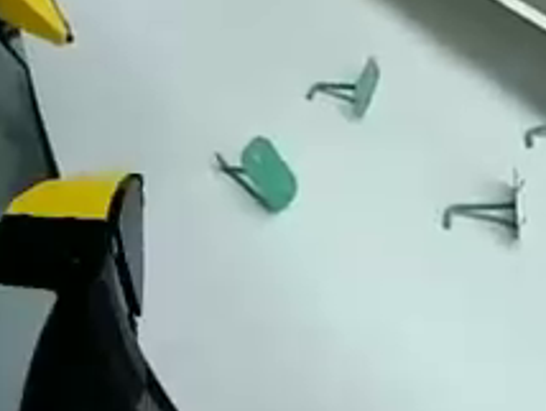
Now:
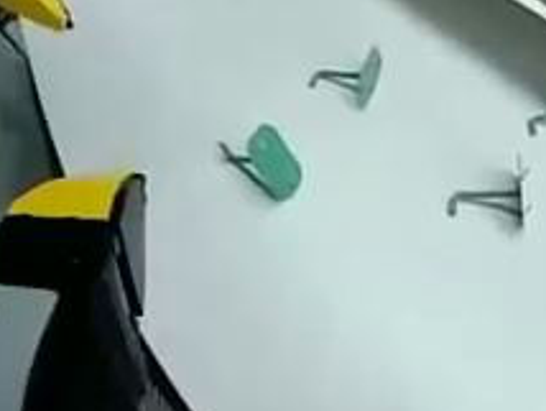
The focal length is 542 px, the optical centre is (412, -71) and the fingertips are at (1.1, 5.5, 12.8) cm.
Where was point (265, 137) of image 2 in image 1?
[259, 149]
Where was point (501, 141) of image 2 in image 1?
[498, 153]
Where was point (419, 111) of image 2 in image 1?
[416, 122]
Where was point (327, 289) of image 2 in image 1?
[320, 300]
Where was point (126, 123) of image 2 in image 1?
[125, 135]
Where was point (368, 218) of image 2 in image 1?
[362, 229]
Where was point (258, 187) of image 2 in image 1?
[253, 198]
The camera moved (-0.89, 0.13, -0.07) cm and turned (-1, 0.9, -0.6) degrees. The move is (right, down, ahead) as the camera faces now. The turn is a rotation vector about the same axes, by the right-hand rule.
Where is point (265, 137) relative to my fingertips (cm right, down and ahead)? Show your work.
Match in image 1: (259, 149)
Lens distortion: too large to triangulate
Depth by eye ≈ 26.7 cm
Right of the camera ≈ -7.9 cm
Down from the camera ≈ 11.1 cm
Offset = (right, down, depth) - fingertips = (-7.9, 11.1, 26.7) - (1.1, 5.5, 12.8) = (-9.0, 5.6, 13.9) cm
Would the fingertips close on that exact spot? no
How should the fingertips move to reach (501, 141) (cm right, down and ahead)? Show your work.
Match in image 1: (498, 153)
Lens distortion: large, but it has little effect on this depth
Without the rotation = (498, 153) rotated by (1, -0.9, 0.6) degrees = (486, 142)
Disparity in x = 486 - 501 = -15 px
Pixels from centre = 486 - 412 = 74 px
Depth = (focal length × move right - pixels from centre × move ahead) / disparity = (542 × (-0.89) - 74 × (-0.07)) / (-15) = (-482.38 - (-5.18)) / (-15) = -477.2 / (-15) = 31.8 cm
Right of the camera ≈ 5.6 cm
Down from the camera ≈ 13.3 cm
Offset = (right, down, depth) - fingertips = (5.6, 13.3, 31.8) - (1.1, 5.5, 12.8) = (4.5, 7.8, 19.0) cm
Would the fingertips close on that exact spot? no
